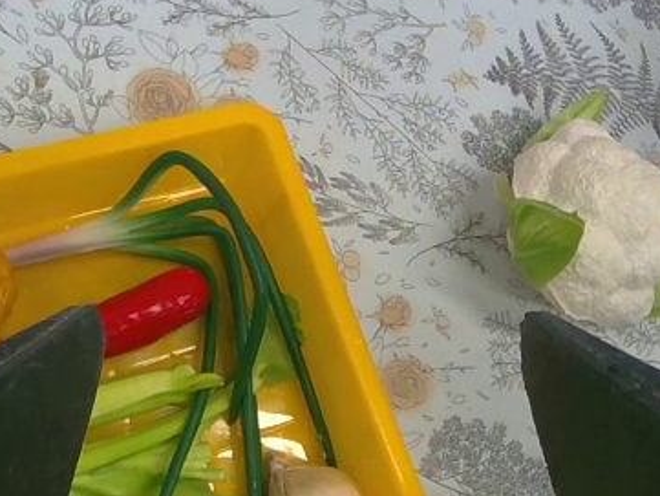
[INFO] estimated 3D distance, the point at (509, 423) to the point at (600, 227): 0.12 metres
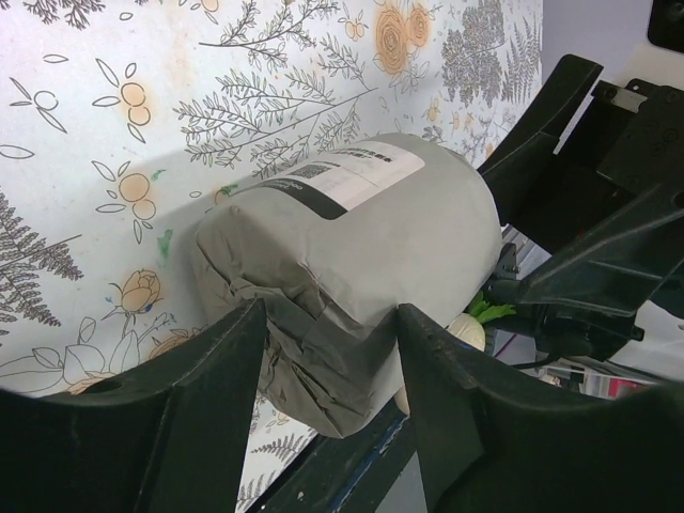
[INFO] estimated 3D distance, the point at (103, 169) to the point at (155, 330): 0.07 metres
